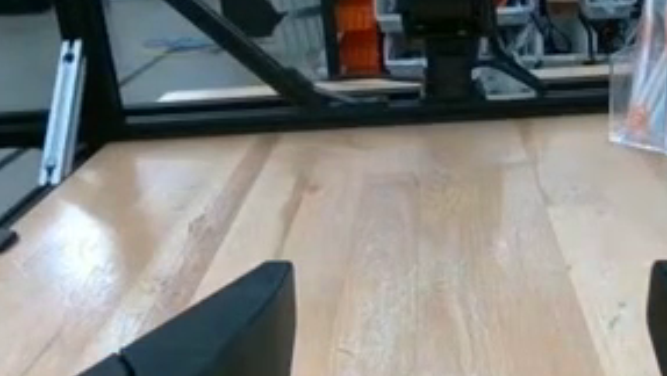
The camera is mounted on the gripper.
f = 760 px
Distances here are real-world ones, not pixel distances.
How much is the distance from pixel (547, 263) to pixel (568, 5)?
1.934 m
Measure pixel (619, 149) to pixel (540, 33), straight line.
1.708 m
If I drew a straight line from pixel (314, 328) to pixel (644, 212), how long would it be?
0.250 m
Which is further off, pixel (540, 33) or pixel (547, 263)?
pixel (540, 33)
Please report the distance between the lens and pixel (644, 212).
0.509 m
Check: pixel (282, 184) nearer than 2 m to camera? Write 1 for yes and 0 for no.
1
